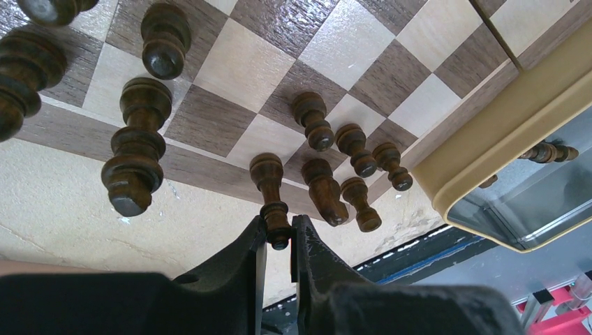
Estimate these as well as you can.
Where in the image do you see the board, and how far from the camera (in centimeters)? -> <245, 63>, 11.7 cm
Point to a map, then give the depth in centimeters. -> not in frame
